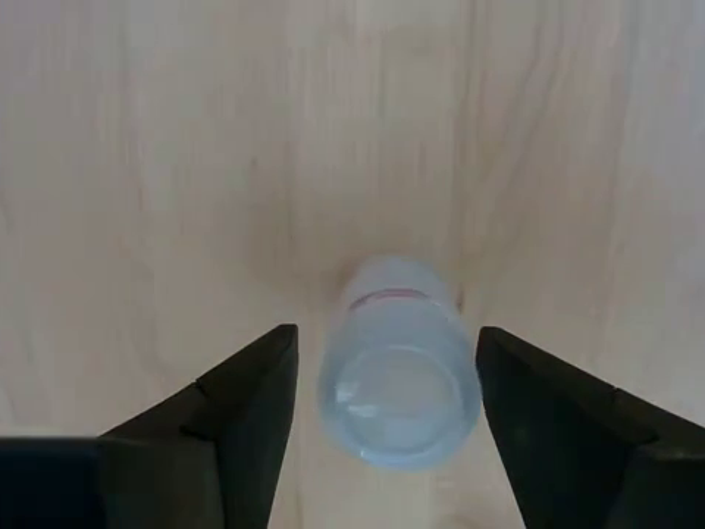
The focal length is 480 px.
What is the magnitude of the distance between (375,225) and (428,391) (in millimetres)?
62

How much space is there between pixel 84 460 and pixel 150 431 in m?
0.028

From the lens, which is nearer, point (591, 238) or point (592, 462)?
point (592, 462)

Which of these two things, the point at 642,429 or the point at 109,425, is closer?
the point at 642,429

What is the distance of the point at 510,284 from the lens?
0.146 meters

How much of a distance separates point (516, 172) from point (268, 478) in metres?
0.105

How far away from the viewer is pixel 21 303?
0.161 meters

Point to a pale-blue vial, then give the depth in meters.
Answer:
(397, 378), 0.097 meters

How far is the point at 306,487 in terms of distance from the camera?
0.168 meters

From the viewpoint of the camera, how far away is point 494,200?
14.0 centimetres

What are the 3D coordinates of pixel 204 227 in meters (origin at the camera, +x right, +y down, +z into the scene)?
(-0.047, -0.012, 0.149)

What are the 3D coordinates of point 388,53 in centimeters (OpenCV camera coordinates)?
(1.0, -5.9, 13.4)

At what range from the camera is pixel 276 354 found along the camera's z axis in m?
0.088

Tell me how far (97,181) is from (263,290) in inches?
2.46

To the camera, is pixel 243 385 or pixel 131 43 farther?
pixel 131 43

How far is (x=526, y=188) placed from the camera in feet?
0.456

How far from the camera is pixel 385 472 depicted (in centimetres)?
16.4

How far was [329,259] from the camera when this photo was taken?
0.148 meters
